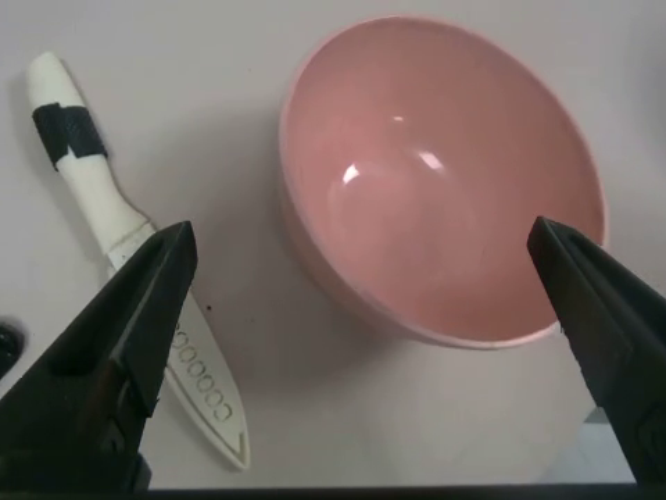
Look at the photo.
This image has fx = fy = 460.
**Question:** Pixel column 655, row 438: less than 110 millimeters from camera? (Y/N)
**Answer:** Y.

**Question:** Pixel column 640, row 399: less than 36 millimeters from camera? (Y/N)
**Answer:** N.

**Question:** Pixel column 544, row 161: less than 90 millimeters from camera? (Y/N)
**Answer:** N.

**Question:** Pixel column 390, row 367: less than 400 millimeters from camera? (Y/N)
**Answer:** Y.

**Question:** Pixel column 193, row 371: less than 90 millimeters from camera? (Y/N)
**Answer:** N.

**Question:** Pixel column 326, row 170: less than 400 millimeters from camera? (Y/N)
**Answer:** Y.

